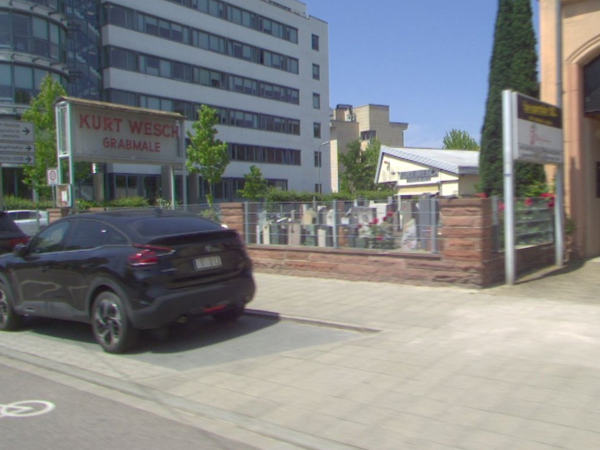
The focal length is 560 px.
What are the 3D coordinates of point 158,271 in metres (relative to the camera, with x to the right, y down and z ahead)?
(-1.51, 0.48, 6.46)

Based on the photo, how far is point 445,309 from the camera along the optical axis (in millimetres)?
7219

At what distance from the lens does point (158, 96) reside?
47.6m

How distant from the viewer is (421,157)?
87.2 ft

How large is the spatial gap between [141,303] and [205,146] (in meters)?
21.9

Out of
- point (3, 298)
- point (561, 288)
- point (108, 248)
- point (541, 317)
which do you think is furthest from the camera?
point (3, 298)

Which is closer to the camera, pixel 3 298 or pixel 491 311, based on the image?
pixel 491 311

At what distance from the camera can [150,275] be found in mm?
6356

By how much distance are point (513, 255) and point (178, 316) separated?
4.92 meters

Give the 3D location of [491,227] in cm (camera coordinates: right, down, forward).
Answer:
(293, 4, 824)

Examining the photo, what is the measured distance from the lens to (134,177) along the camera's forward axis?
171 feet

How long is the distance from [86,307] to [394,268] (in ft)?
15.2

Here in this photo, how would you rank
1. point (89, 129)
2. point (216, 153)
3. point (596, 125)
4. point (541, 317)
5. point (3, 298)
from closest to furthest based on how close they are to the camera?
point (541, 317)
point (3, 298)
point (596, 125)
point (89, 129)
point (216, 153)

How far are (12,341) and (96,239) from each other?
183 cm

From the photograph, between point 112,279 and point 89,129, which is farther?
point 89,129

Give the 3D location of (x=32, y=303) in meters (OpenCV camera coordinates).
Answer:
(-3.33, 0.95, 7.75)

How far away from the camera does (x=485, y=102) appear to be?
424 inches

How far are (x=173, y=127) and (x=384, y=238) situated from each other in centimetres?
1283

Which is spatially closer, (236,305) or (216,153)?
(236,305)

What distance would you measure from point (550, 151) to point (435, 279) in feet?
9.97

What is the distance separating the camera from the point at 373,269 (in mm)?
9539

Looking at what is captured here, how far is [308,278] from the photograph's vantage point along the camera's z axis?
1058cm

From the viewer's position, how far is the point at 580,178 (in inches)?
390
